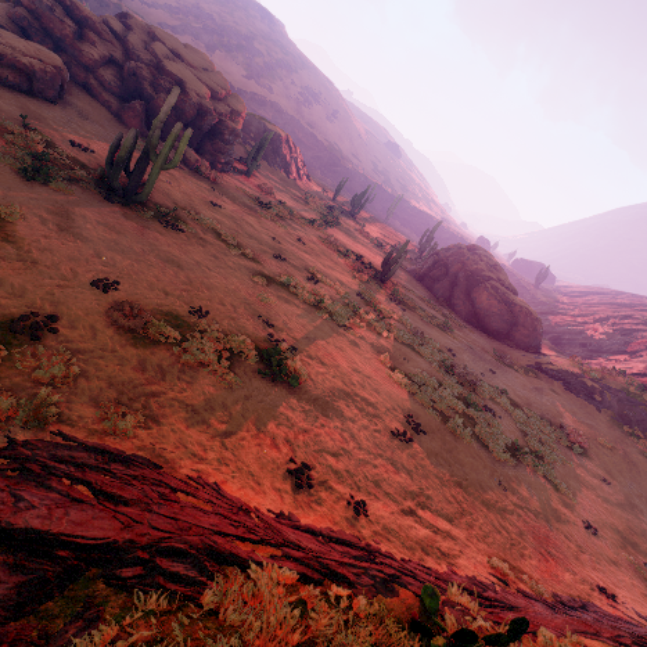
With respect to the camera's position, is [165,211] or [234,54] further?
[234,54]

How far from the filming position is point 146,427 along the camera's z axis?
279 inches

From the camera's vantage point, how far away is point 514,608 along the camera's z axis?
19.2 feet

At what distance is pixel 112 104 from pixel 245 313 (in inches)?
658

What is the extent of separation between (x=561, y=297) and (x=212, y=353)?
226 feet

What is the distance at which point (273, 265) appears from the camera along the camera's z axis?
57.9ft

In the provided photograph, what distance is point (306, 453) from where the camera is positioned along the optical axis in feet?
29.1

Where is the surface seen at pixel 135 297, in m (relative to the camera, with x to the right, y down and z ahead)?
(-4.13, -0.62, 10.19)

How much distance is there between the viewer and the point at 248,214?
72.5 ft

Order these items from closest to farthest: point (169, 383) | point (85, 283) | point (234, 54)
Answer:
point (169, 383), point (85, 283), point (234, 54)

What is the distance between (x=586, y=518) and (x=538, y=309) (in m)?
51.2

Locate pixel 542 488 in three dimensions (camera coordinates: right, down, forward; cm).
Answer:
(693, 516, 1376)

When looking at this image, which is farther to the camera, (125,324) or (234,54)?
(234,54)

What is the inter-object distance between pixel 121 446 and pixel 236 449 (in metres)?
2.02

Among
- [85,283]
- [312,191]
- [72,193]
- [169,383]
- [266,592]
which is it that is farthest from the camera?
[312,191]

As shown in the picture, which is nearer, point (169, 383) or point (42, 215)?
point (169, 383)

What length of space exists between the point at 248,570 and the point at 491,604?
15.2ft

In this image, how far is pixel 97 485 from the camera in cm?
453

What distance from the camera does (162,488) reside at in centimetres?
500

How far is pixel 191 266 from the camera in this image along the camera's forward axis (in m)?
13.2

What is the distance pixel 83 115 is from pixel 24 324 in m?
16.3

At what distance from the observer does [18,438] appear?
5.62 meters

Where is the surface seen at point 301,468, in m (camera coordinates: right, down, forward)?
(-0.36, 2.59, 8.20)
